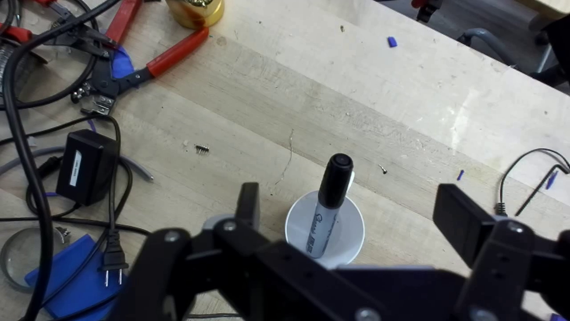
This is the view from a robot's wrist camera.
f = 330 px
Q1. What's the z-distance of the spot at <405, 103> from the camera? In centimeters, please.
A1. It's roughly 40.5 cm from the lens.

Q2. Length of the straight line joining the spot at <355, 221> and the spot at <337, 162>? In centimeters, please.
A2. Straight line: 7.6 cm.

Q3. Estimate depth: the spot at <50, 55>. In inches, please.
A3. Somewhere near 15.2 in.

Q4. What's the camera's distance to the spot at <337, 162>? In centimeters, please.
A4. 25.2 cm.

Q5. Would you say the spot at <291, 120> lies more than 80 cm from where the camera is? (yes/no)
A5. No.

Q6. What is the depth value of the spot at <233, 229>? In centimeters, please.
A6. Somewhere near 11.2 cm.

